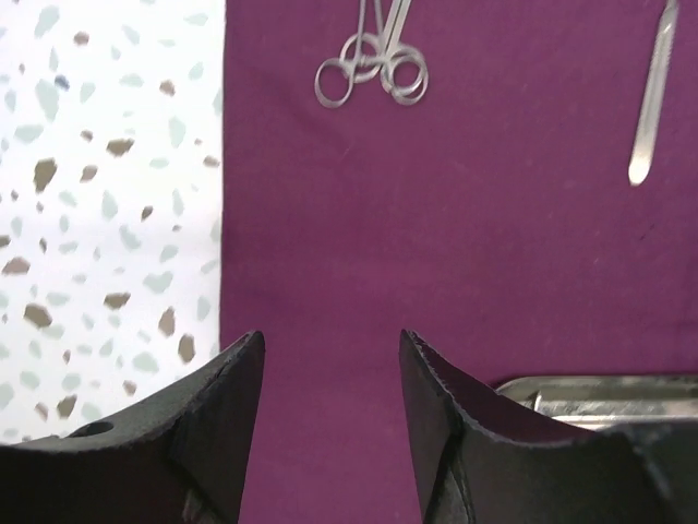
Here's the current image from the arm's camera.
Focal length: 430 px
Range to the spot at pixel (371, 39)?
Around 0.269 m.
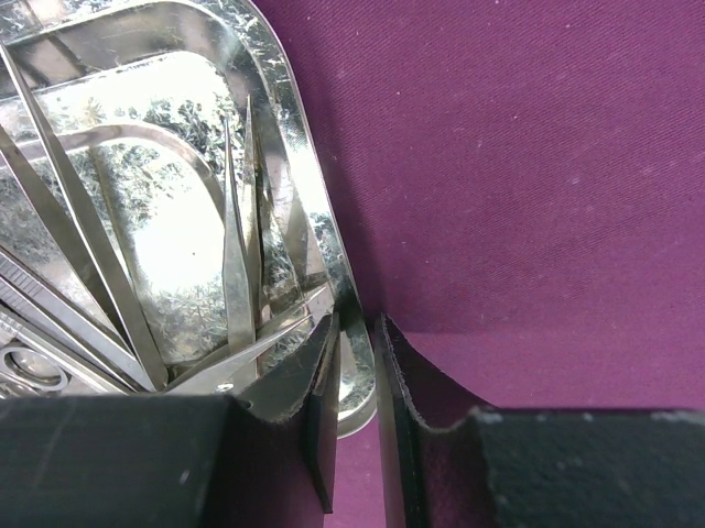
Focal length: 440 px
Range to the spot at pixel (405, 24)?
Around 0.103 m.
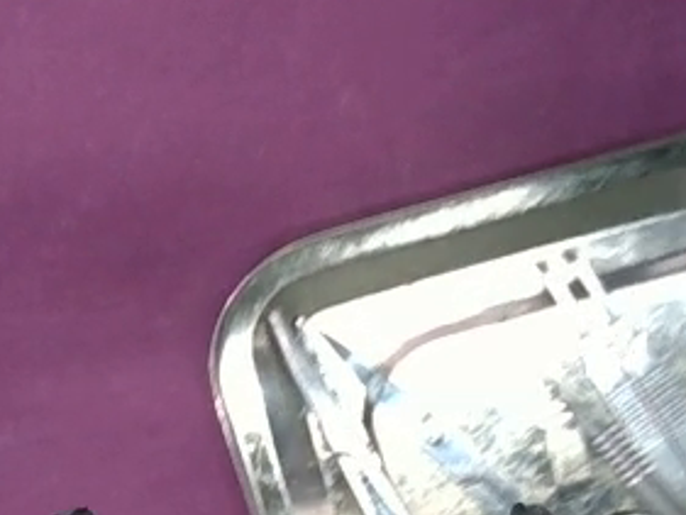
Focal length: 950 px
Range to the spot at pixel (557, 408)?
Around 0.273 m.
